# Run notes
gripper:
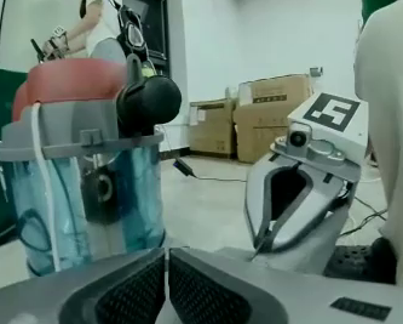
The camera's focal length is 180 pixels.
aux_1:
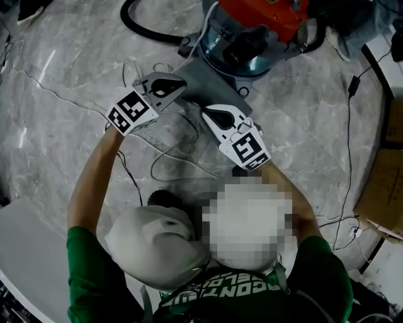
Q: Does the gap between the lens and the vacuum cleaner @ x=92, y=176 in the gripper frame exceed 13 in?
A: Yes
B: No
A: B
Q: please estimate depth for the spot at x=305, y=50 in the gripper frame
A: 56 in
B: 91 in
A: B
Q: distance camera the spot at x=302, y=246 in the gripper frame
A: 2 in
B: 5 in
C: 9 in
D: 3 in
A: B
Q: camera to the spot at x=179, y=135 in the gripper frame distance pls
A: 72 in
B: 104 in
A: A
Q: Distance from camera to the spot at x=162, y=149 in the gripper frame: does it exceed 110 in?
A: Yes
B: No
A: B
